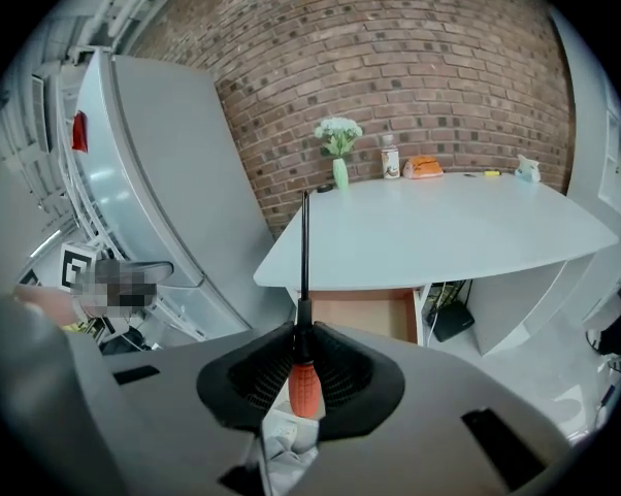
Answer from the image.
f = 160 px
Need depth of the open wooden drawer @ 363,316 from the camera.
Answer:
16.1 inches
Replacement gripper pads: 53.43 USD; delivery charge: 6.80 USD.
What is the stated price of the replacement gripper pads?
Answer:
53.43 USD
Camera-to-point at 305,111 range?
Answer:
22.0 inches
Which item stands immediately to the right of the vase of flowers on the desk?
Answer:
A bottle with a white cap
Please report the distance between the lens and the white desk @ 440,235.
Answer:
10.2 inches
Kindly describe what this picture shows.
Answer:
The picture shows a wide-angle view of a room in which a gripper holds a tool near a white desk bearing a vase of flowers and several small items, with a large grey cabinet or refrigerator to the left and a brick wall behind.
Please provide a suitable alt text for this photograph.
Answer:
A gripper holds a screwdriver with a red handle in front of a white desk and a brick wall.
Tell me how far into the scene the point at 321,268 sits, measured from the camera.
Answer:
11.0 inches
